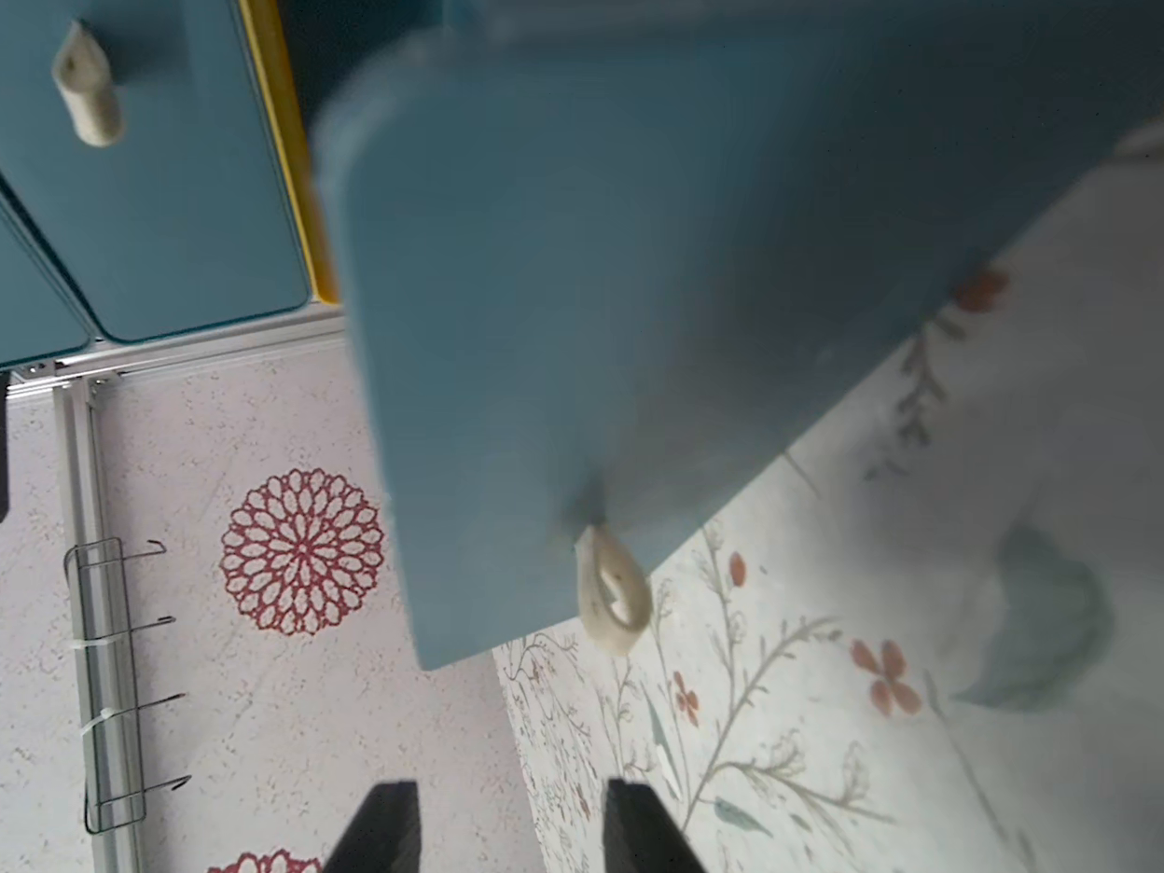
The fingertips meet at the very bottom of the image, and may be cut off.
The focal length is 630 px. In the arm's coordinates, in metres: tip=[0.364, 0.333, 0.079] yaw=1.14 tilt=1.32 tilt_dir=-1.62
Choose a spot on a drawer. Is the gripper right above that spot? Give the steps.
Drawer: pixel (164, 214)
Going straight down, the gripper lands at: (868, 709)
Gap right in the image ~ -0.178 m
Gap up in the image ~ 0.011 m
Image right, in the arm's axes = (cos(yaw), sin(yaw)) = (cos(1.14), sin(1.14)) = (0.418, 0.909)
Image up, in the arm's axes = (-sin(yaw), cos(yaw)) = (-0.909, 0.418)
Move = gap right * image right + gap up * image up = -0.178 * (0.418, 0.909) + 0.011 * (-0.909, 0.418) = (-0.084, -0.157) m
Target = tip + move = (0.364, 0.333) + (-0.084, -0.157) = (0.280, 0.176) m
Distance to move = sqrt((-0.084)**2 + (-0.157)**2) = 0.178 m
Lined up (within 0.02 m)? 0.178 >= 0.02, so no
